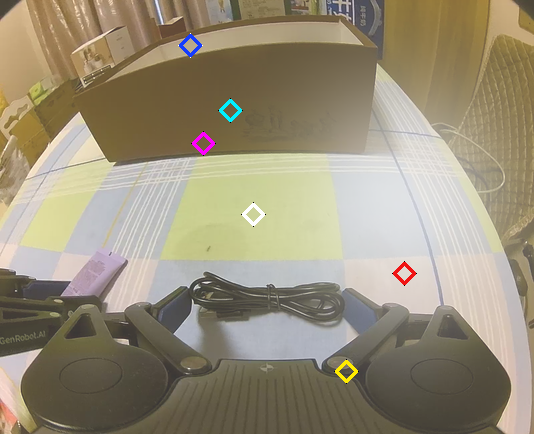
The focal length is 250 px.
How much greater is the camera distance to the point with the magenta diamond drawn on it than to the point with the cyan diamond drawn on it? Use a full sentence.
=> From the viewpoint, the point with the magenta diamond drawn on it is farther than the point with the cyan diamond drawn on it by approximately 37 millimeters.
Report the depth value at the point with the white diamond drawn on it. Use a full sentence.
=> The point with the white diamond drawn on it is at a depth of 202 millimeters.
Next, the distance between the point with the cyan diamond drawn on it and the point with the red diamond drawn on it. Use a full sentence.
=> The estimated distance from the point with the red diamond drawn on it to the point with the cyan diamond drawn on it is 199 millimeters.
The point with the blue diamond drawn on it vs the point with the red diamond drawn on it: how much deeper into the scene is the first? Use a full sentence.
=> Measured from the camera, the point with the blue diamond drawn on it sits behind the point with the red diamond drawn on it by 174 millimeters.
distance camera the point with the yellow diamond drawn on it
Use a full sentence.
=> The estimated depth of the point with the yellow diamond drawn on it from the camera is 51 millimeters.
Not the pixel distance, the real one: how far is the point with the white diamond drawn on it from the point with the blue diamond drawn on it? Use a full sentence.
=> The distance separating the point with the white diamond drawn on it and the point with the blue diamond drawn on it is roughly 350 millimeters.
